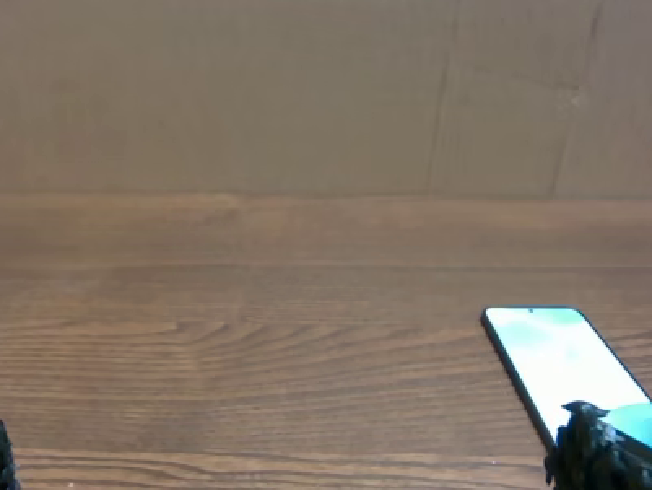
Q1. Looking at this photo, is the surface at (402, 383) or the surface at (213, 202) farther from where the picture was taken? Return JSON.
A1. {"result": "surface at (213, 202)"}

Q2. Is the surface at (498, 150) farther from the camera than the surface at (387, 305)? Return JSON.
A2. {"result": true}

Q3. How far is the surface at (465, 8) from me, looking through this camera? Report lengths in cm. Return JSON.
A3. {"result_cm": 55.4}

Q4. How far does the surface at (366, 341) lie from the point of view of this shot? Report lengths in cm. Return JSON.
A4. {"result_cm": 39.1}

Q5. Between the surface at (213, 202) and the surface at (387, 305), what's the distance? Report lengths in cm. Return JSON.
A5. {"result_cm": 25.6}

